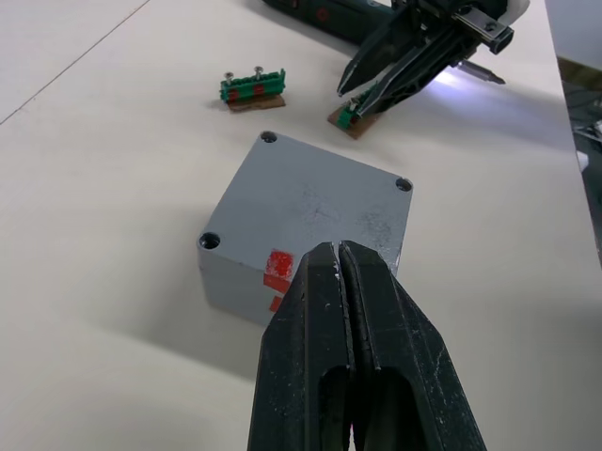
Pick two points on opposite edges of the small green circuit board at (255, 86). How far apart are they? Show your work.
Actual size ≈ 4.6 cm
Edge pixels: (220, 93), (284, 81)
Size in pixels = sqrt((284 - 220)^2 + (93 - 81)^2) = 65 px
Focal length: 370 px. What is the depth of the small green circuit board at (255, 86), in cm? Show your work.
Distance = focal length * actual size / size in pixels = 370 * 4.6 / 65 = 26.2 cm
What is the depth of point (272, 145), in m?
0.178
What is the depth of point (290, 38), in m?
0.325
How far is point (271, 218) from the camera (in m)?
0.153
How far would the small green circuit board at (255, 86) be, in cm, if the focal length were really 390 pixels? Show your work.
Distance = focal length * actual size / size in pixels = 390 * 4.6 / 65 = 27.6 cm
